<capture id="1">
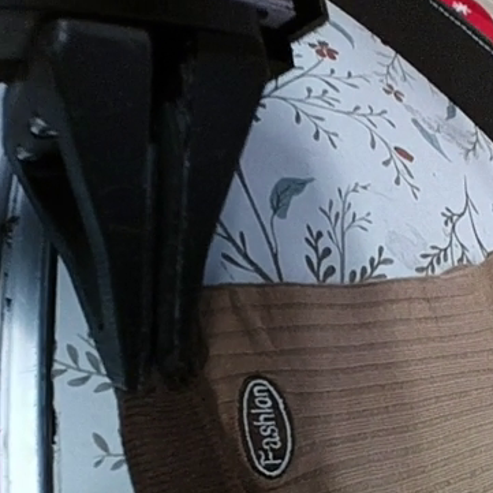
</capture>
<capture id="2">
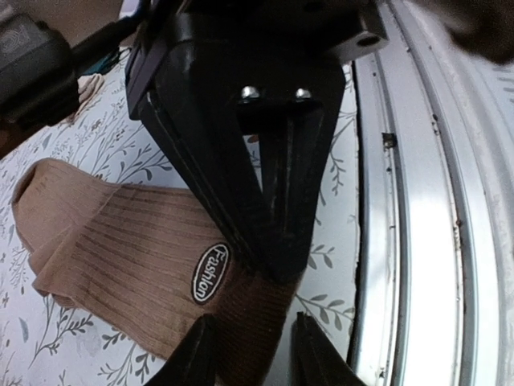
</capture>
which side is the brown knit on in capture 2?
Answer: Left.
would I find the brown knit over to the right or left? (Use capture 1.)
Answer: Right.
